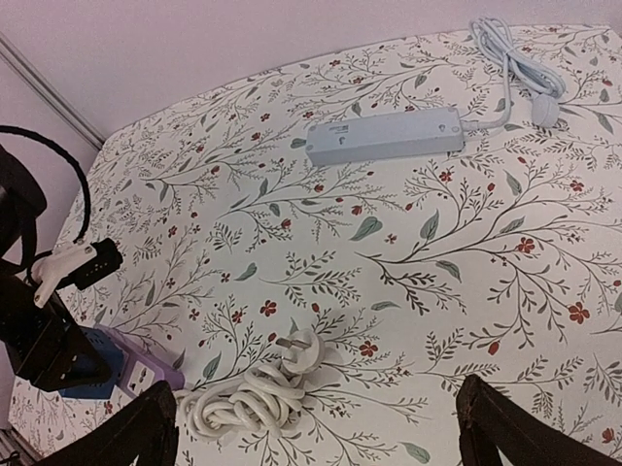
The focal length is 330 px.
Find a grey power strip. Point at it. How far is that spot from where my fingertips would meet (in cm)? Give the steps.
Where the fingertips would meet: pixel (316, 401), depth ≈ 9.3 cm
Grey power strip: pixel (424, 131), depth ≈ 31.2 cm
Forward = object depth - fingertip depth = 31.2 - 9.3 = 21.9 cm
Right of the fingertips ≈ 11.2 cm
Down from the fingertips ≈ -15.3 cm
Straight-line distance = sqrt(forward^2 + right^2 + down^2) = sqrt(21.9^2 + 11.2^2 + (-15.3)^2) = 29.0 cm
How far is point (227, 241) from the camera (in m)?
0.373
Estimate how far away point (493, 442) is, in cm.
7.1
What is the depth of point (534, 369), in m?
0.198
